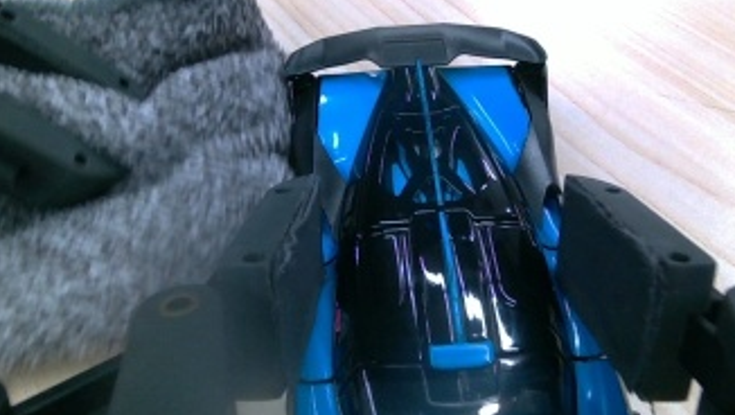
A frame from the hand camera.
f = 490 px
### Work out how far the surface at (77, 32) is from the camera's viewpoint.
Looking through the camera, the surface at (77, 32) is about 12.9 cm away.

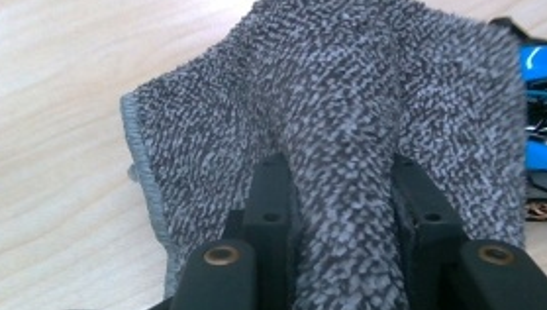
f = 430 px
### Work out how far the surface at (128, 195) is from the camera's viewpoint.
Looking through the camera, the surface at (128, 195) is about 16.7 cm away.

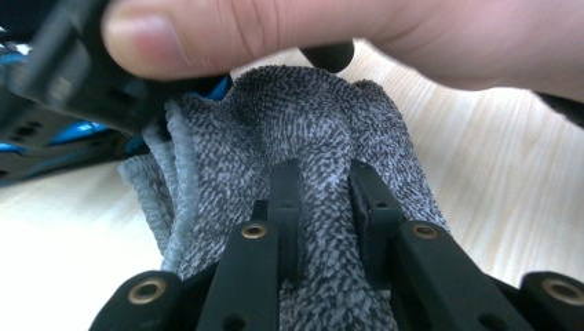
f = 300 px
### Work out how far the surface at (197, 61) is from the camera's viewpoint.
Looking through the camera, the surface at (197, 61) is about 6.8 cm away.

